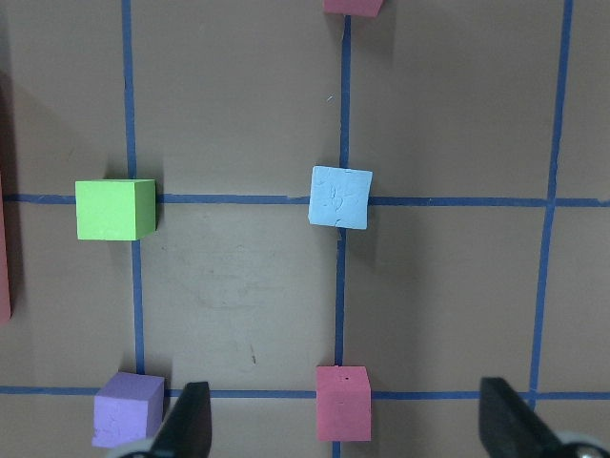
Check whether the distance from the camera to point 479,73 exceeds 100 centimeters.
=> No
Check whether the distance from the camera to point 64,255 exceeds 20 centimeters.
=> Yes
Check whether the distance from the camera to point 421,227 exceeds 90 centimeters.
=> No
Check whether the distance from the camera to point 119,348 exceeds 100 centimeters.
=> No
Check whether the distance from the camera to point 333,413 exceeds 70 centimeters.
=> No
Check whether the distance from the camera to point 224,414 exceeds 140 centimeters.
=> No
